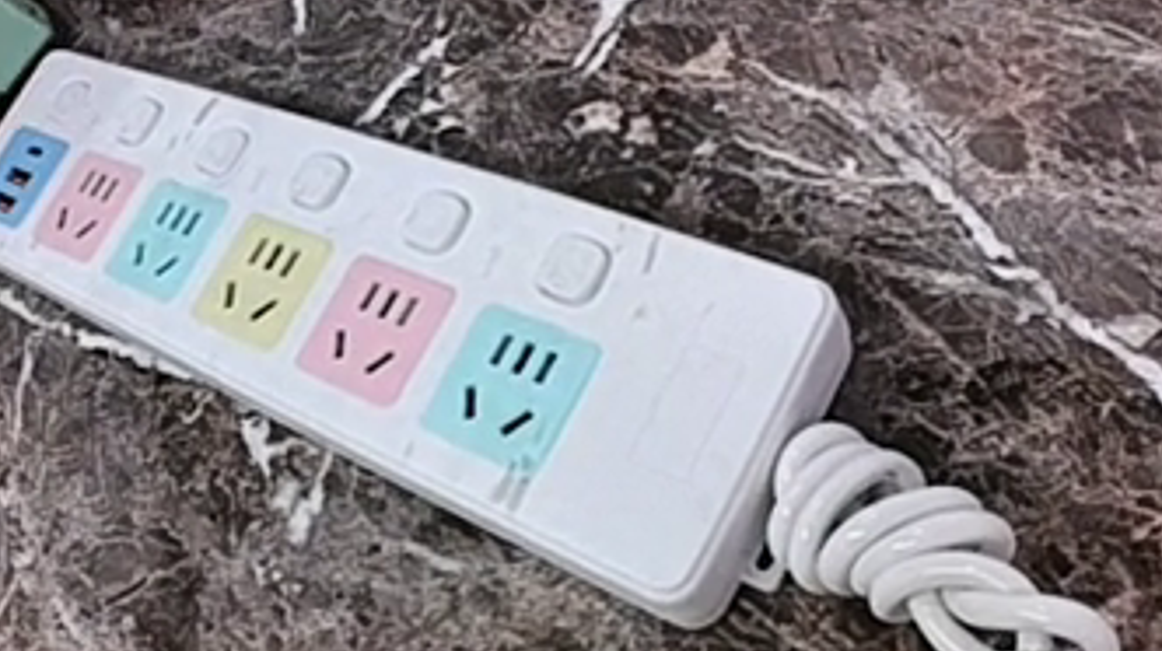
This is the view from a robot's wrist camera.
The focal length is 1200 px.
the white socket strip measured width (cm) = 7.8
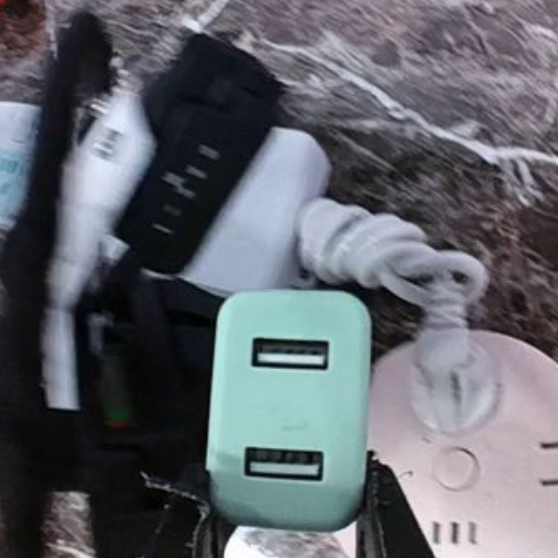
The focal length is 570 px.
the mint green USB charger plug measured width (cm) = 2.5
